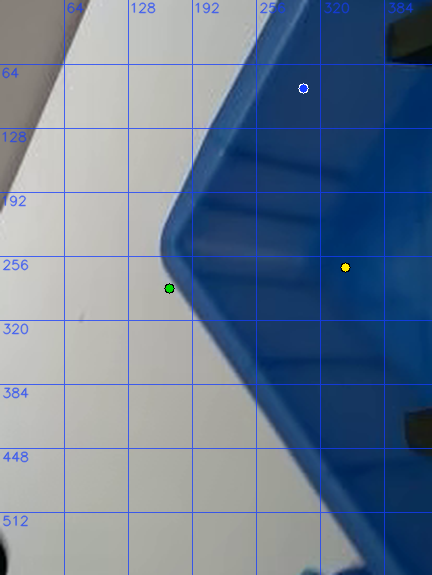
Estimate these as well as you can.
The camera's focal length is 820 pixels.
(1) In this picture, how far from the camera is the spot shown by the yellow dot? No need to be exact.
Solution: 335 millimeters
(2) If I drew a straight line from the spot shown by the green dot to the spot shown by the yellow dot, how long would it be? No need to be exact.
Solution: 123 millimeters
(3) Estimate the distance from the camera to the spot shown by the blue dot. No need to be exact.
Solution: 291 millimeters
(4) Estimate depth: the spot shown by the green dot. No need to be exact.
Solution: 431 millimeters
